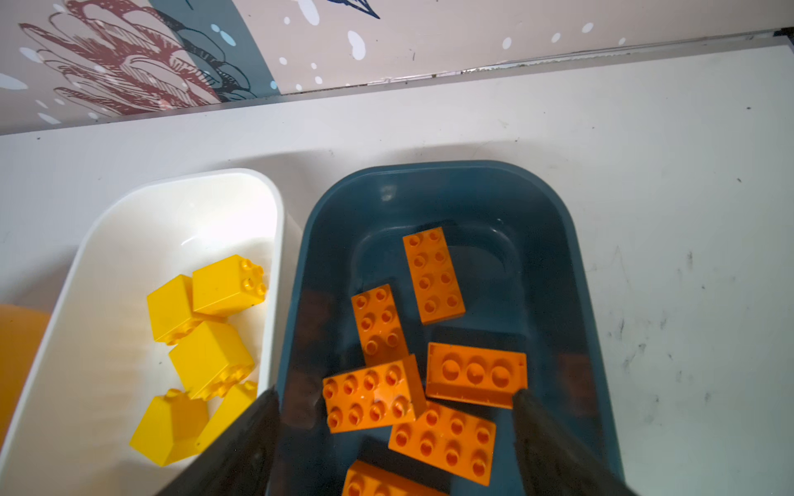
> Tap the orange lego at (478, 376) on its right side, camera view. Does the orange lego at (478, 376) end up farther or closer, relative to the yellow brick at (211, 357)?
Closer.
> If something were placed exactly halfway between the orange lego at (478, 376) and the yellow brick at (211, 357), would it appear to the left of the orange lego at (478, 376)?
Yes.
